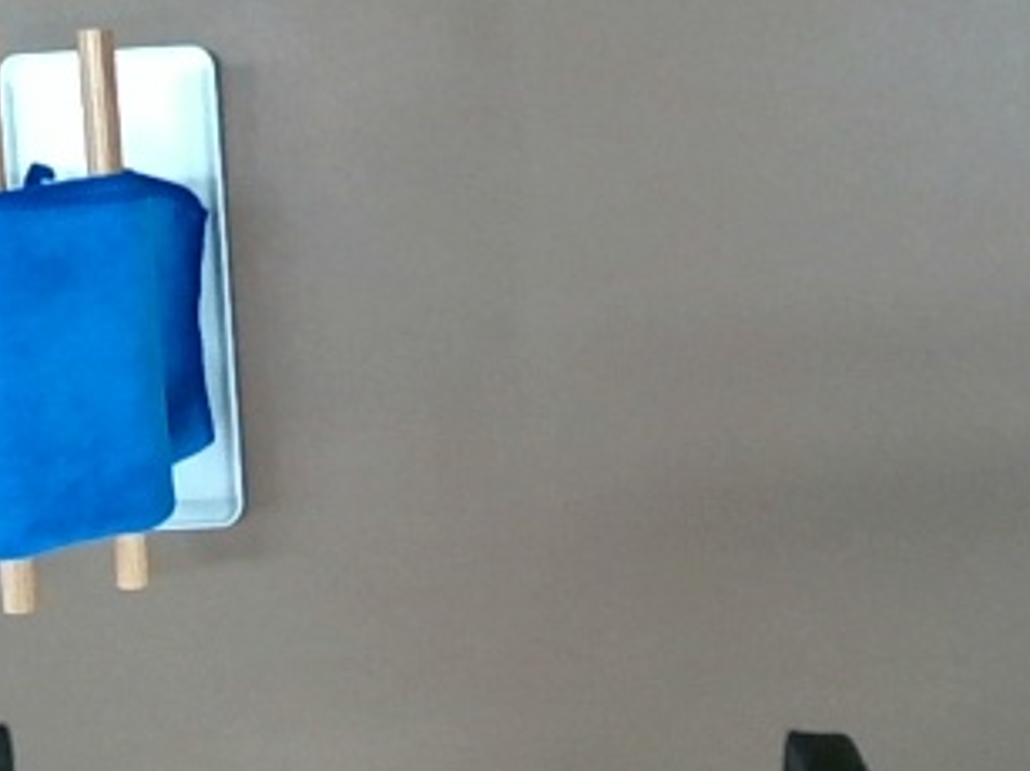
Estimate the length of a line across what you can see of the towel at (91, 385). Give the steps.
Physical size ≈ 15.0 cm
Edges: (79, 179), (101, 537)
Size in the image = √((101 - 79)² + (537 - 179)²) = 359 px
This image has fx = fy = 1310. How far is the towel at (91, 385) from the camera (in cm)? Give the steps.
Distance = focal length · physical size / size in the image = 1310 · 15.0 / 359 = 54.7 cm
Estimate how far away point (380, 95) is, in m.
0.643
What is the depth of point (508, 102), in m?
0.644
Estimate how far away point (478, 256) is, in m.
0.650
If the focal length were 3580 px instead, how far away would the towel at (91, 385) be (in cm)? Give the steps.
Distance = focal length · physical size / size in the image = 3580 · 15.0 / 359 = 149.6 cm
